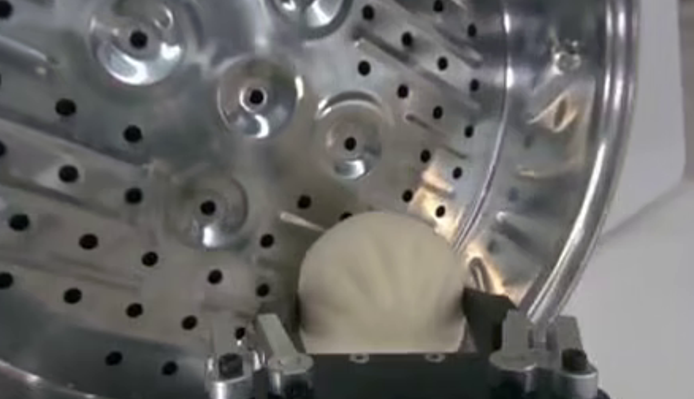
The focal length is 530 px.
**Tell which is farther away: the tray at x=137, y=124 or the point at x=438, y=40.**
The point at x=438, y=40, I'd say.

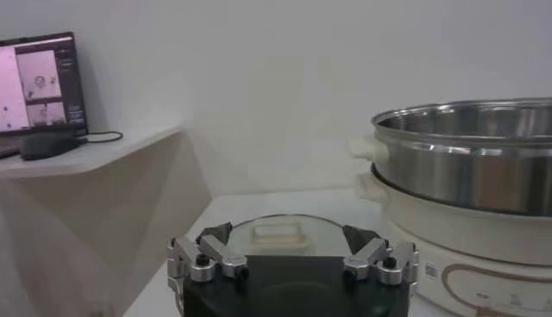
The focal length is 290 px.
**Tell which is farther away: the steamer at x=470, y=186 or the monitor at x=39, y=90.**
The monitor, I'd say.

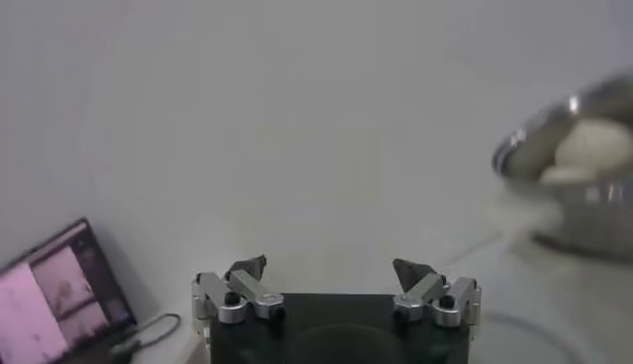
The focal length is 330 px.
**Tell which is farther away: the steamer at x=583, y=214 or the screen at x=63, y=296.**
The screen, I'd say.

